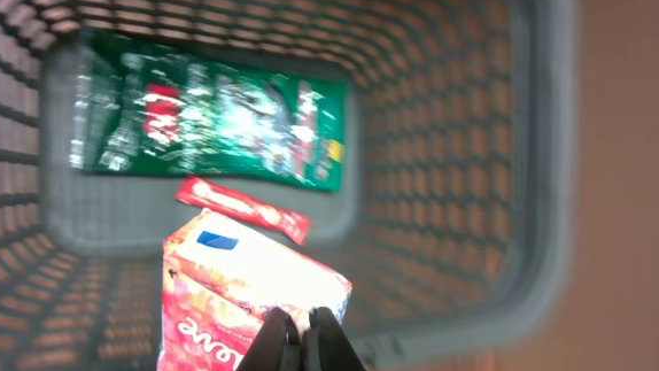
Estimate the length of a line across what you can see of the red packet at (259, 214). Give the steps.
Real span ≈ 15.5 cm
Edge pixels: (182, 186), (308, 232)
Span in pixels = √((308 - 182)² + (232 - 186)²) = 134 px
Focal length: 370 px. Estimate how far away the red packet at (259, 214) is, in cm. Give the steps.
Distance = focal length · real span / span in pixels = 370 · 15.5 / 134 = 42.8 cm
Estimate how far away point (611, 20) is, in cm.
46.4
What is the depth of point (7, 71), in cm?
29.1
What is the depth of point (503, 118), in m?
0.30
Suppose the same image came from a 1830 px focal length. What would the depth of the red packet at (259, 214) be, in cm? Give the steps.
Distance = focal length · real span / span in pixels = 1830 · 15.5 / 134 = 211.7 cm
